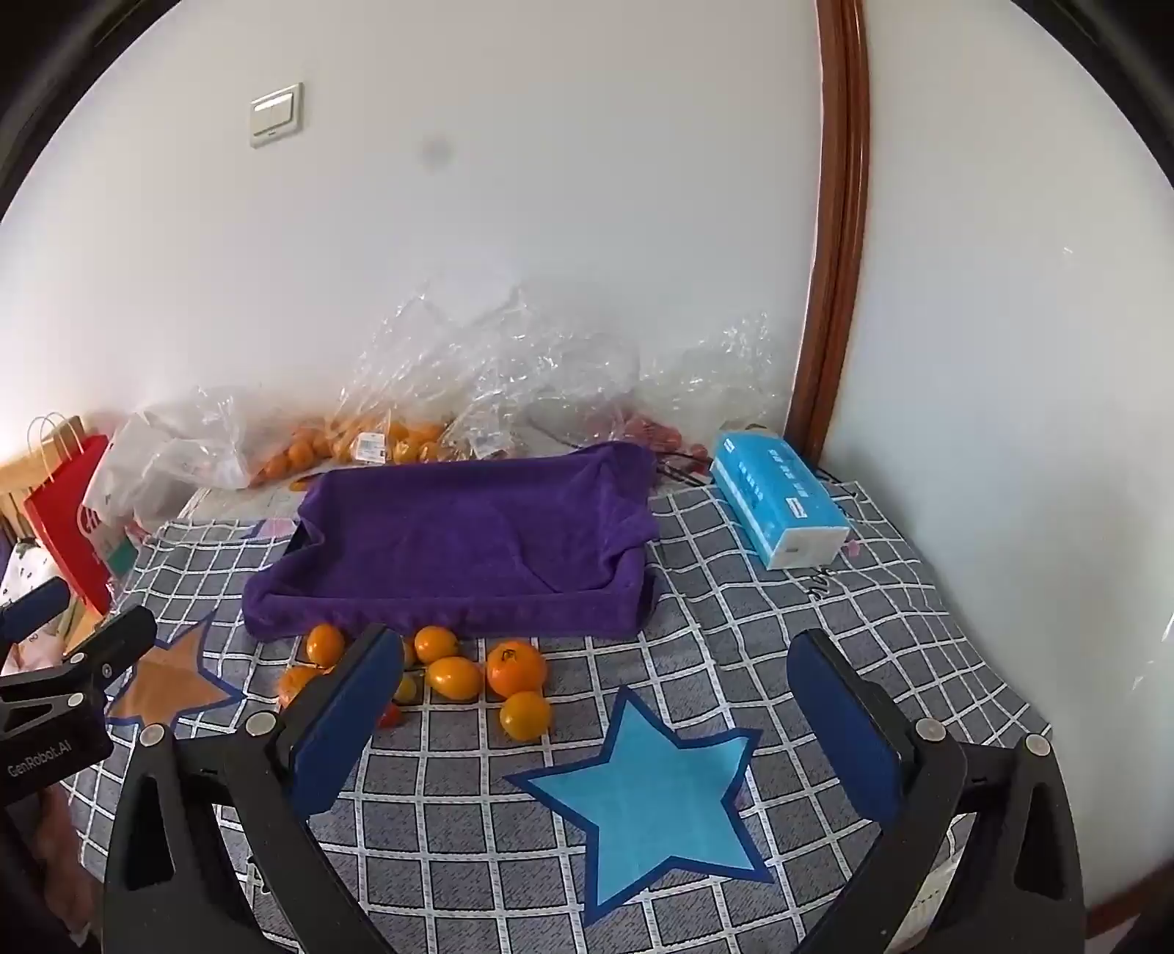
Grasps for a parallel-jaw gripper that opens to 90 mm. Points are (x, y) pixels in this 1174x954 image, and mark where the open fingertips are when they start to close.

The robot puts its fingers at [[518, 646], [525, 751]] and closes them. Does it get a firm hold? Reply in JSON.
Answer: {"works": true}

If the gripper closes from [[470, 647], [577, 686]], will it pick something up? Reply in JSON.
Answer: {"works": true}

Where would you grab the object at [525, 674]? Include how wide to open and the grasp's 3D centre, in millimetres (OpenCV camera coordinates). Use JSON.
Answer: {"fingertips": [[486, 716], [556, 667]], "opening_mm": 64, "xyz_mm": [-51, 134, 295]}

